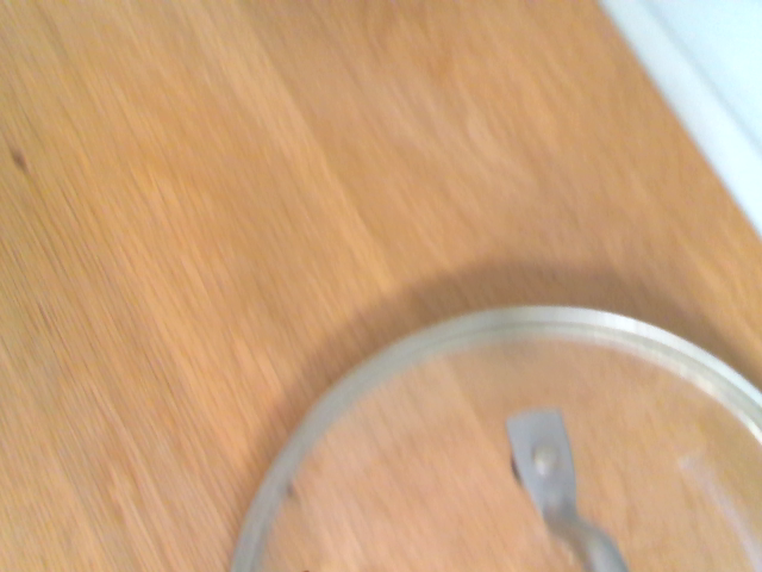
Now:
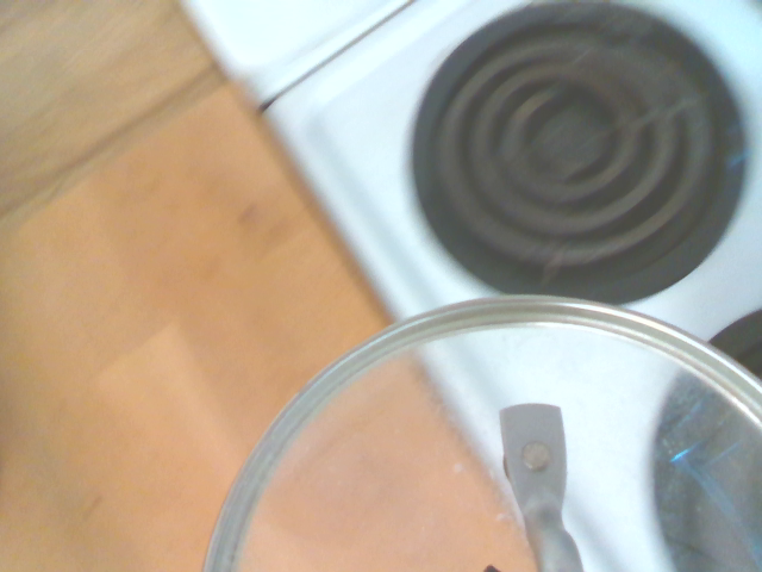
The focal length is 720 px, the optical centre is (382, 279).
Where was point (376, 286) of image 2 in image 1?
out of view
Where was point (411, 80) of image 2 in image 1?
out of view
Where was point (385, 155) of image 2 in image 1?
out of view
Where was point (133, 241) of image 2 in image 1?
out of view
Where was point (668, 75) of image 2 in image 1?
out of view
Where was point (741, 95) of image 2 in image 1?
out of view
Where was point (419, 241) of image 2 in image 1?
out of view
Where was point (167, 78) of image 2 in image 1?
out of view
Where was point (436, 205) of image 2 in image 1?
out of view
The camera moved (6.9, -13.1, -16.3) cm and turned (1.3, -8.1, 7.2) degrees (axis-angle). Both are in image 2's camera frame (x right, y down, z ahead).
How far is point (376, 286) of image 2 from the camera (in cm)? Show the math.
Match in image 1: out of view, so can't triangulate
Estimated depth ≈ 39.8 cm
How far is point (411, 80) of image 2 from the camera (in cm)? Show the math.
Match in image 1: out of view, so can't triangulate
Estimated depth ≈ 42.3 cm
